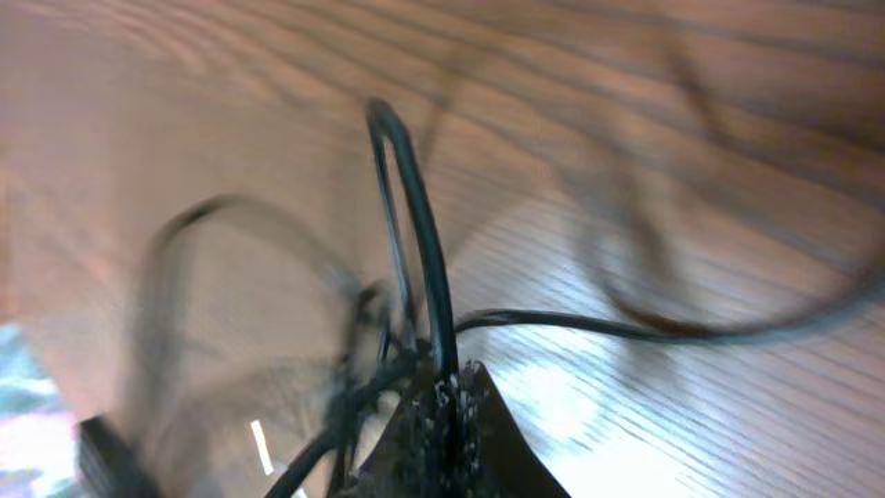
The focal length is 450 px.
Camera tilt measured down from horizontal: 55°
